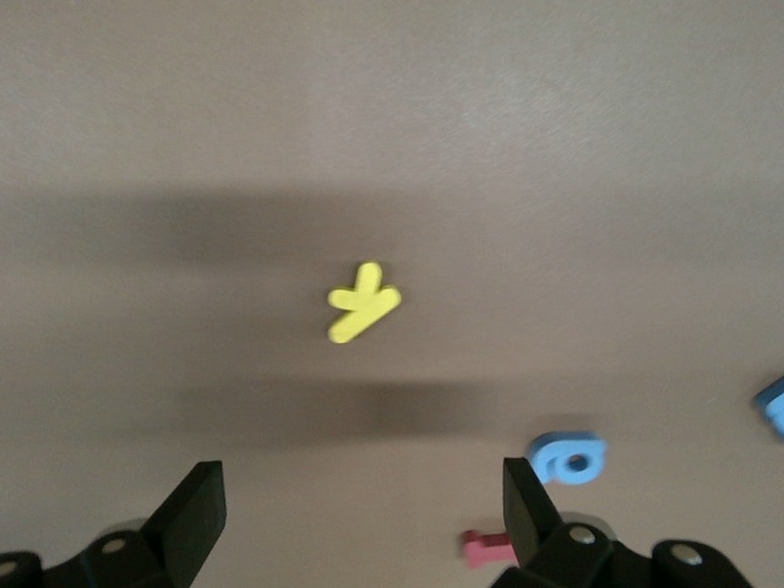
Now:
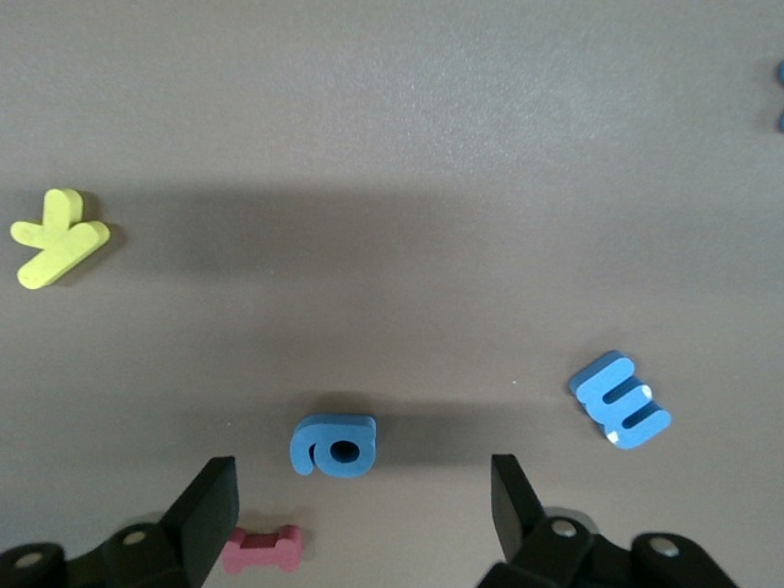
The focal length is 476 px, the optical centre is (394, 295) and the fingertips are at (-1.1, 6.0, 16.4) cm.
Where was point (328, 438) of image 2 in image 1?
[565, 453]
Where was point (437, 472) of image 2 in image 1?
[644, 476]
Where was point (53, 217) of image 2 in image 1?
[365, 285]
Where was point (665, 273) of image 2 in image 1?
out of view
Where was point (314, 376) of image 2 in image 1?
[552, 402]
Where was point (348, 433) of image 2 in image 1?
[581, 448]
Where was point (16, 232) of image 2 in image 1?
[334, 298]
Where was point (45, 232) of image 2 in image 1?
[358, 297]
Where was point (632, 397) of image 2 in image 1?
out of view
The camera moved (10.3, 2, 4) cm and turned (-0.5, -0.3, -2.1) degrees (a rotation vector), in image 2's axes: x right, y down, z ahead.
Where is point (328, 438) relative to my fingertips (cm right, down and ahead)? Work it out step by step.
In image 1: (565, 453)
Lens distortion: small
Corrected for the turn = (565, 453) rotated by (0.5, 0.3, 2.1) degrees = (561, 455)
Disparity in x = 561 - 328 = 233 px
Pixels from centre = 561 - 394 = 167 px
Depth = (focal length * move right - pixels from centre * move ahead) / disparity = (476 * 10.3 - 167 * 4) / 233 = (4902.8 - 668) / 233 = 4234.8 / 233 = 18.2 cm
Right of the camera = (x - centre x) * depth / focal length = (328 - 394) * 18.2 / 476 = -2.5 cm
Down from the camera = (y - centre y) * depth / focal length = (438 - 295) * 18.2 / 476 = 5.5 cm
Offset = (right, down, depth) - fingertips = (-2.5, 5.5, 18.2) - (-1.1, 6.0, 16.4) = (-1.4, -0.5, 1.8) cm
Would the fingertips close on that exact spot? no
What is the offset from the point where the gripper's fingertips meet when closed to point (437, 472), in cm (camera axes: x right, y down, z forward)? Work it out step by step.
In image 1: (644, 476)
Lens distortion: small
Corrected for the turn = (644, 476) rotated by (0.5, 0.3, 2.1) degrees = (640, 481)
Disparity in x = 640 - 437 = 203 px
Pixels from centre = 640 - 394 = 246 px
Depth = (focal length * move right - pixels from centre * move ahead) / disparity = (476 * 10.3 - 246 * 4) / 203 = (4902.8 - 984) / 203 = 3918.8 / 203 = 19.3 cm
Right of the camera = (x - centre x) * depth / focal length = (437 - 394) * 19.3 / 476 = 1.7 cm
Down from the camera = (y - centre y) * depth / focal length = (472 - 295) * 19.3 / 476 = 7.2 cm
Offset = (right, down, depth) - fingertips = (1.7, 7.2, 19.3) - (-1.1, 6.0, 16.4) = (2.8, 1.2, 2.9) cm
Would the fingertips close on that exact spot? no
